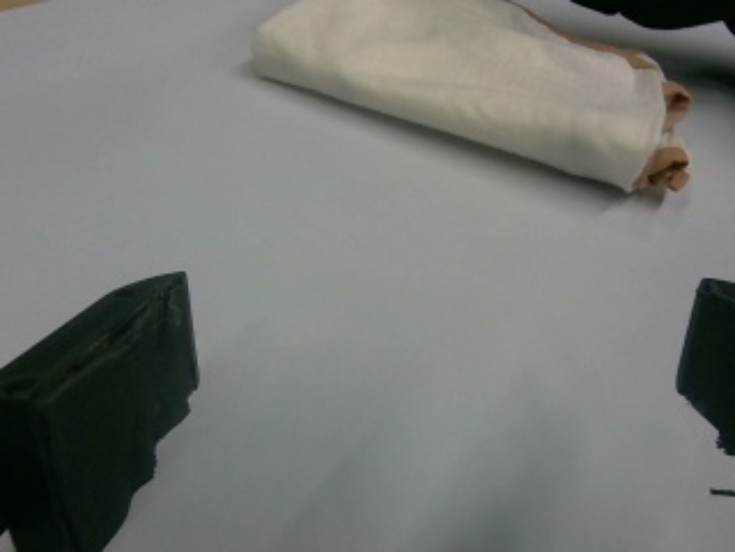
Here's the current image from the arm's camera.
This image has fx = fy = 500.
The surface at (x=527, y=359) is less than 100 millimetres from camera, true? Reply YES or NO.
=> NO
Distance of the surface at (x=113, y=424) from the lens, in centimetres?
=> Estimated at 6.8 centimetres.
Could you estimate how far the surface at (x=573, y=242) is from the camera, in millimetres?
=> 197 millimetres or so.
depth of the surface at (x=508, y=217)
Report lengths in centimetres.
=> It's 20.6 centimetres away.
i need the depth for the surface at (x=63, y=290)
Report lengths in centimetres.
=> Approximately 16.8 centimetres.
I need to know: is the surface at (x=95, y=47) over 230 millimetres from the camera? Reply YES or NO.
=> YES
